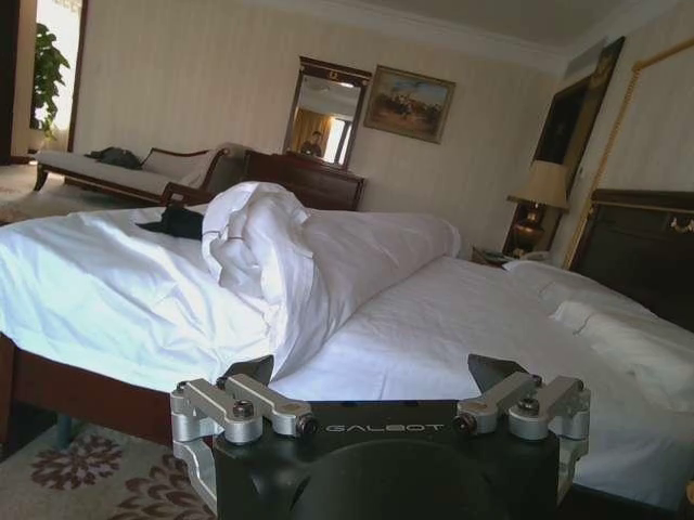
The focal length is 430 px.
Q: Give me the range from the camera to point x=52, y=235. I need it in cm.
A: Roughly 102 centimeters.
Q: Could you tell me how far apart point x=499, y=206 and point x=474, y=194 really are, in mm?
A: My estimate is 281 millimeters.
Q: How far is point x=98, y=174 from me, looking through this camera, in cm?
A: Looks like 399 centimeters.
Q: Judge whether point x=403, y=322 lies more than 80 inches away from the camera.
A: No.
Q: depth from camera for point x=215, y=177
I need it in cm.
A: 390 centimeters, roughly.
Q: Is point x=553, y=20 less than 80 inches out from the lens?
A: No.
